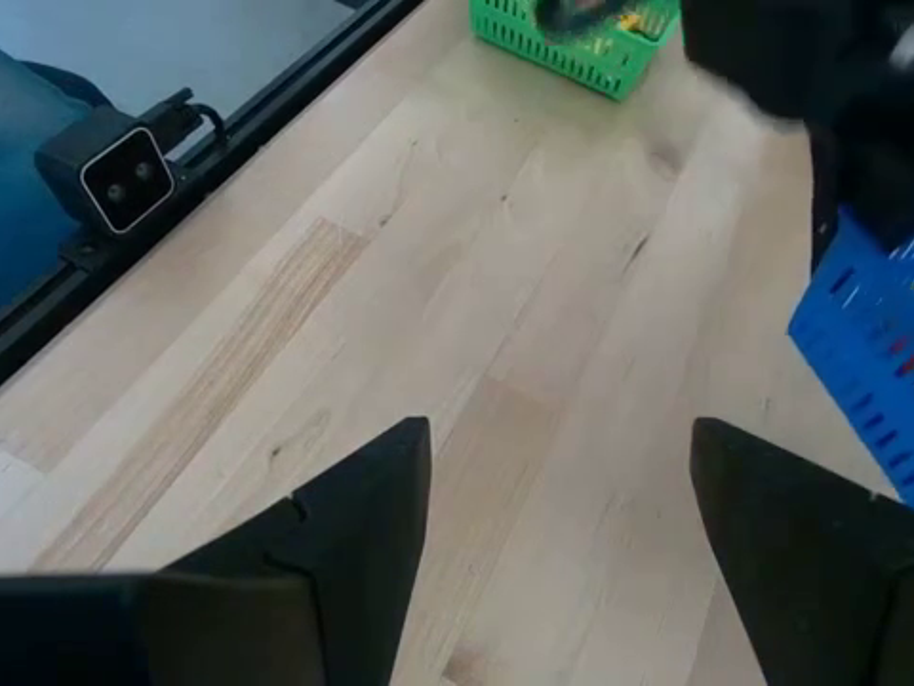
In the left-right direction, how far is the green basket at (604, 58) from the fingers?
right: 2.1 inches
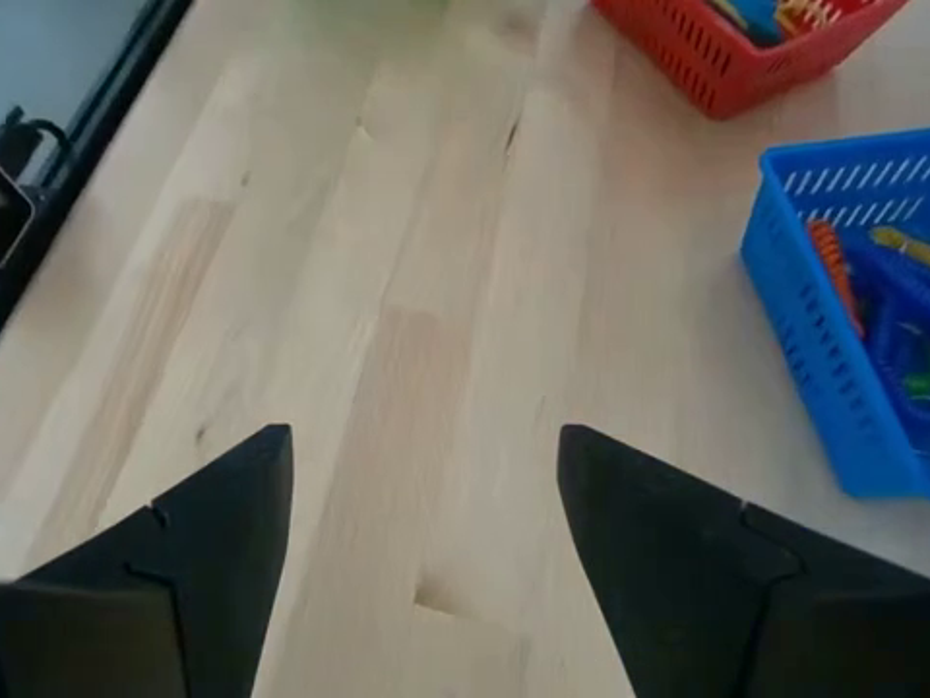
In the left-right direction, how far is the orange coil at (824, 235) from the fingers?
right: 6.8 inches
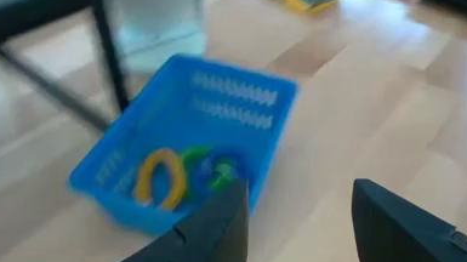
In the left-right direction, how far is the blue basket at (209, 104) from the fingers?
left: 2.4 inches
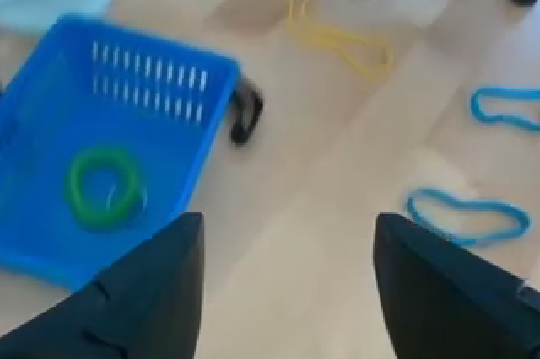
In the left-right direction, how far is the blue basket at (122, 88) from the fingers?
left: 3.3 inches
